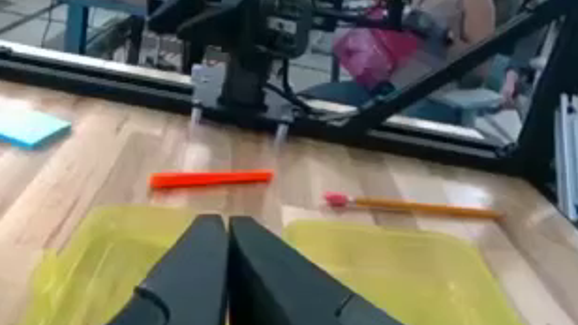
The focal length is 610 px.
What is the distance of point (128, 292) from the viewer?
39.6 cm

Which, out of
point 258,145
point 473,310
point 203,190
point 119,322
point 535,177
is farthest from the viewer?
point 535,177

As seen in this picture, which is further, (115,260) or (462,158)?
(462,158)

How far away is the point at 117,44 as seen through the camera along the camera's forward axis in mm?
2167

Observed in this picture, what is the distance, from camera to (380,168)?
2.357ft

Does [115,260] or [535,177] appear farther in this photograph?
[535,177]

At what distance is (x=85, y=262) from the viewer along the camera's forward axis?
0.414m

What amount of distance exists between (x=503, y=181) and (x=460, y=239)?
22.4cm

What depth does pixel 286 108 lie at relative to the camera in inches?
29.96

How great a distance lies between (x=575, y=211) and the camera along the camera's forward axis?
0.694 m

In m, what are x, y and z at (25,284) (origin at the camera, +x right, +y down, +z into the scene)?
(-0.171, 0.080, 0.375)

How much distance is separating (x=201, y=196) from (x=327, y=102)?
1.009ft

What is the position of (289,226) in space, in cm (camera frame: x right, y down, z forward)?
(-0.2, 5.4, 52.5)

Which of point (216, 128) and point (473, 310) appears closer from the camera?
point (473, 310)

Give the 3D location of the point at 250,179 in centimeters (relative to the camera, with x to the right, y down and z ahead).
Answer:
(-4.0, 1.6, 59.7)

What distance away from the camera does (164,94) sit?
0.740 meters

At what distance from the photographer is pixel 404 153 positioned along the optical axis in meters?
0.773

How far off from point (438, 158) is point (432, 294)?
1.040ft

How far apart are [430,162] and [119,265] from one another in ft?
1.507

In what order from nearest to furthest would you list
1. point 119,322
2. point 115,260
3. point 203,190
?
point 119,322, point 115,260, point 203,190

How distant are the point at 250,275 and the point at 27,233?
0.389 m

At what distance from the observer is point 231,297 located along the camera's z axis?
0.290ft

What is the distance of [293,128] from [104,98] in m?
0.236
